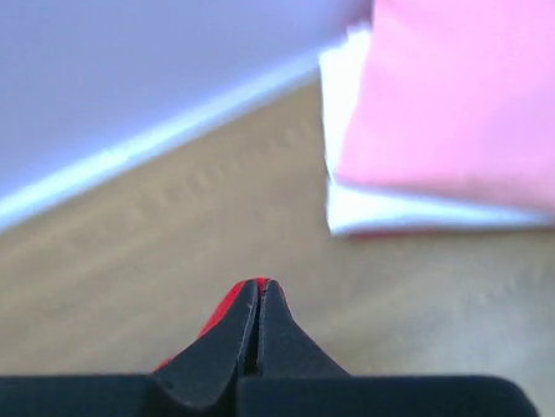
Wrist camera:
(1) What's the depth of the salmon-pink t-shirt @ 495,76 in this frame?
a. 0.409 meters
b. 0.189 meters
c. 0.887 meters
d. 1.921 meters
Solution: a. 0.409 meters
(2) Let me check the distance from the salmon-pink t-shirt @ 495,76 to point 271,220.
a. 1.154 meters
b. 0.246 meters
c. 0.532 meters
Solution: b. 0.246 meters
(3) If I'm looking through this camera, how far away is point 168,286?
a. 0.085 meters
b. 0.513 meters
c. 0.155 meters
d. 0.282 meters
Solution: b. 0.513 meters
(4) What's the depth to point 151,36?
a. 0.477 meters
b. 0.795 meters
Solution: a. 0.477 meters
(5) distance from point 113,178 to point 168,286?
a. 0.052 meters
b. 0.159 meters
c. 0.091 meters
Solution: b. 0.159 meters
